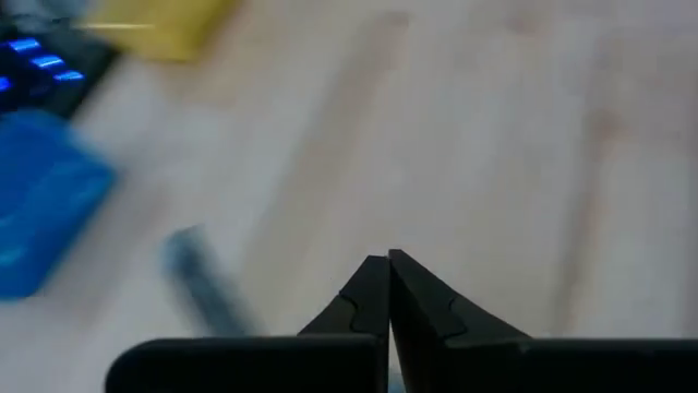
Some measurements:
(1) Could you figure out which of the spot at column 214, row 81 and the spot at column 611, row 45 is farther away? Reply in plain English.
Solution: From the camera's viewpoint, the farther of the spot at column 214, row 81 and the spot at column 611, row 45 is the spot at column 214, row 81.
(2) Which is the more distant of the spot at column 188, row 76 and the spot at column 207, row 239? Reply in plain English.
Solution: Of the pair the spot at column 188, row 76 and the spot at column 207, row 239, the one farther out is the spot at column 188, row 76.
(3) Work out how far the spot at column 188, row 76 is from the spot at column 207, row 239. Reply in plain English.
Solution: distance from the spot at column 188, row 76 to the spot at column 207, row 239 is roughly 18.1 cm
(4) what is distance of the spot at column 229, row 186 to the camera
Reply in plain English.
Solution: The camera is separated from the spot at column 229, row 186 by 25.9 cm.
(5) Ranking the spot at column 432, row 198 and the spot at column 488, row 31 by distance from the camera, which comes out farther? Reply in plain English.
Solution: Between the spot at column 432, row 198 and the spot at column 488, row 31, the object deeper in the scene is the spot at column 488, row 31.
